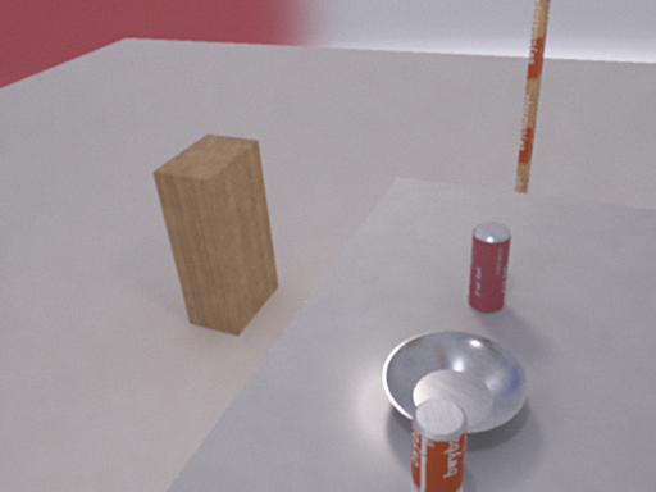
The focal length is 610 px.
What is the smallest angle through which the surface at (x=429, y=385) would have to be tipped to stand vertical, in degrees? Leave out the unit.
90
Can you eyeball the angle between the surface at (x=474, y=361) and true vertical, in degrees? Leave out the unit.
52
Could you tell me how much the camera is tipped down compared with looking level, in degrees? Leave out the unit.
32
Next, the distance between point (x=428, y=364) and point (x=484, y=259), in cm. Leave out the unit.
17
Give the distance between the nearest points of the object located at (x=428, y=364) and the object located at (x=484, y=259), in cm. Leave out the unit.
10
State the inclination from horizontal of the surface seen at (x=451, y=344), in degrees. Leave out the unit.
46
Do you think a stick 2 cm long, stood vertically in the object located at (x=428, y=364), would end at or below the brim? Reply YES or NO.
YES
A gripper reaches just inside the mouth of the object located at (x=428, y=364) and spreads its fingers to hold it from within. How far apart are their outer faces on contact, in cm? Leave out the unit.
17
